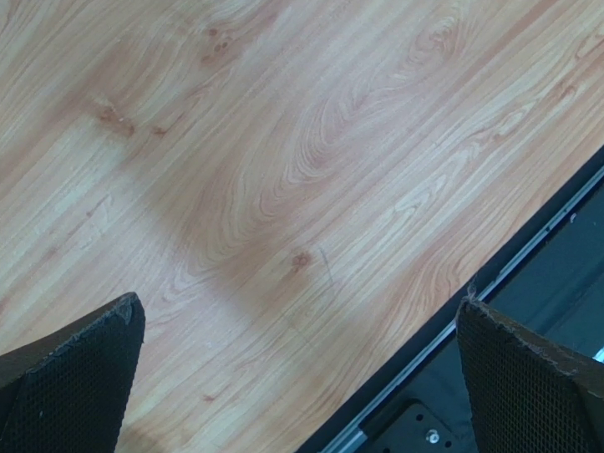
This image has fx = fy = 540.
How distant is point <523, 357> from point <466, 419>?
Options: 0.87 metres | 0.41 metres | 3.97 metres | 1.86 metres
0.41 metres
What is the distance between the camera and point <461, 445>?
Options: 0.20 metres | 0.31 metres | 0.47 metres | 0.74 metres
0.47 metres
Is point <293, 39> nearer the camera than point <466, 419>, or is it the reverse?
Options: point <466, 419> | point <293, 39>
point <293, 39>
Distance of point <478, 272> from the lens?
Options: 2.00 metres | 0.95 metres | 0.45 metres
0.45 metres
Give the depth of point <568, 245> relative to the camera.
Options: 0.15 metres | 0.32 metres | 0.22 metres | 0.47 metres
0.47 metres
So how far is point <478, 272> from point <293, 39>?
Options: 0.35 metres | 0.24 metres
0.24 metres
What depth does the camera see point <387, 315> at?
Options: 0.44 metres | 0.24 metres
0.44 metres
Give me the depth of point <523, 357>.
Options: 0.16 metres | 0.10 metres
0.10 metres
